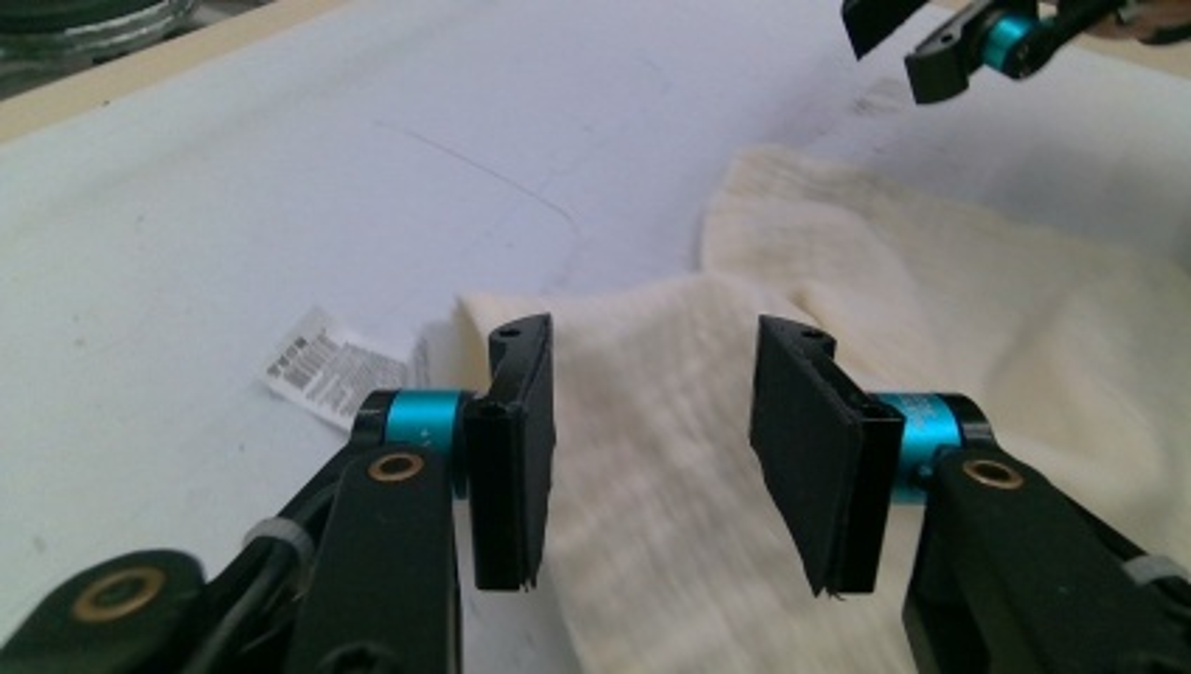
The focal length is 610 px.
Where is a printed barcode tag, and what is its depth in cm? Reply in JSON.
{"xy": [324, 372], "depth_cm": 19.4}
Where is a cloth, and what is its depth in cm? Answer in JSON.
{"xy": [995, 310], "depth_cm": 22.9}
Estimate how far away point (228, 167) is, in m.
0.264
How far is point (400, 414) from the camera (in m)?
0.081
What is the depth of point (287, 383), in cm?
19.0
